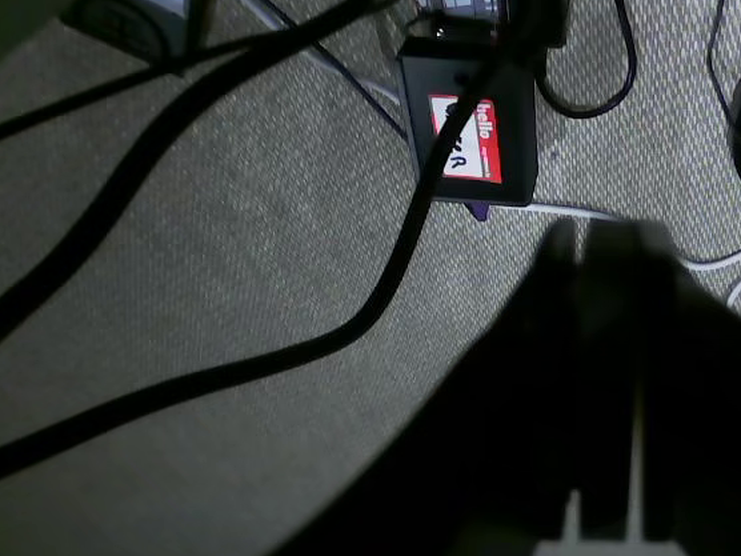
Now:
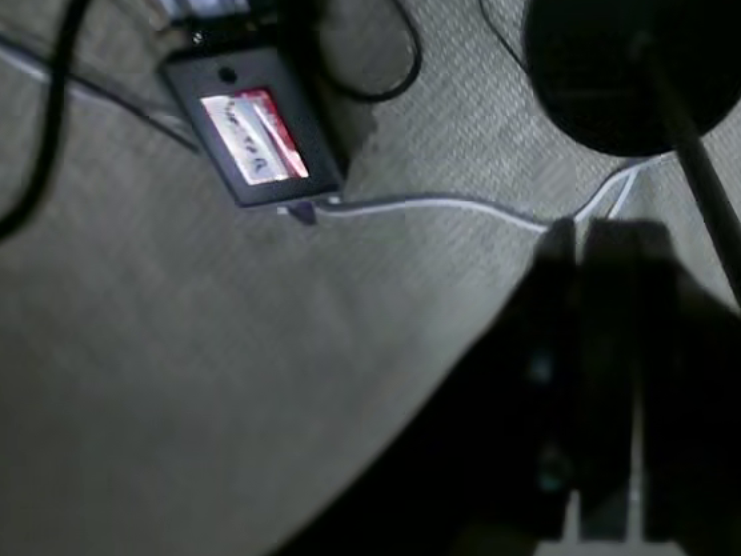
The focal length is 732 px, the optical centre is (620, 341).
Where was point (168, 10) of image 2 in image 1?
[421, 1]
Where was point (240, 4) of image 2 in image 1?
[490, 13]
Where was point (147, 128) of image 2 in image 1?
[350, 90]
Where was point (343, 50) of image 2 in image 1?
[559, 61]
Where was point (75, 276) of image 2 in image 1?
[230, 198]
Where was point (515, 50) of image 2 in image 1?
[725, 99]
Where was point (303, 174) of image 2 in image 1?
[497, 179]
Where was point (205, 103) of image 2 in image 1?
[432, 100]
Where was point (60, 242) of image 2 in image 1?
[228, 165]
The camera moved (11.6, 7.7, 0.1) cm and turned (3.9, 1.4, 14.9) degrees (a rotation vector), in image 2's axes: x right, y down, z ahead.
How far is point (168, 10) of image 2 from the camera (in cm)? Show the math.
Match in image 1: (421, 1)
Lens distortion: small
Corrected for the turn = (421, 1) rotated by (-3.9, -1.4, -14.9) degrees = (334, 120)
Disparity in x = 334 - 168 = 166 px
Pixels from centre = 334 - 620 = -286 px
Depth = (focal length * move right - pixels from centre * move ahead) / disparity = (732 * 11.6 - (-286) * 0.1) / 166 = (8491.2 - (-28.6)) / 166 = 8519.8 / 166 = 51.3 cm
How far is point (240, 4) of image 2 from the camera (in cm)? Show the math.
Match in image 1: (490, 13)
Lens distortion: small
Corrected for the turn = (490, 13) rotated by (-3.9, -1.4, -14.9) degrees = (403, 114)
Disparity in x = 403 - 240 = 163 px
Pixels from centre = 403 - 620 = -217 px
Depth = (focal length * move right - pixels from centre * move ahead) / disparity = (732 * 11.6 - (-217) * 0.1) / 163 = (8491.2 - (-21.7)) / 163 = 8512.9 / 163 = 52.2 cm
